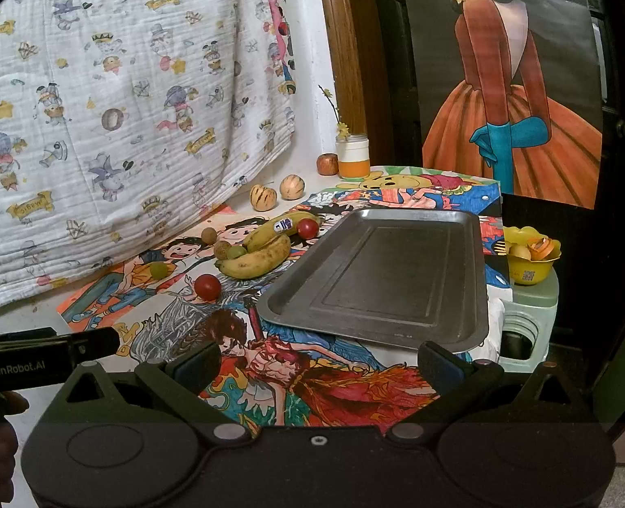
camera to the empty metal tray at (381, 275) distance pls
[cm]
Roughly 32.5cm.
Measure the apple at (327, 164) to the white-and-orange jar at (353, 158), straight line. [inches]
About 3.7in.
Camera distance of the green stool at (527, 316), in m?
About 0.633m from the camera.
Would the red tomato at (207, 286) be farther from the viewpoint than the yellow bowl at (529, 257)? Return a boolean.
false
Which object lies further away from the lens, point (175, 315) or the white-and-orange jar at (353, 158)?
The white-and-orange jar at (353, 158), by depth.
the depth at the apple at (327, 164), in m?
0.773m, roughly.
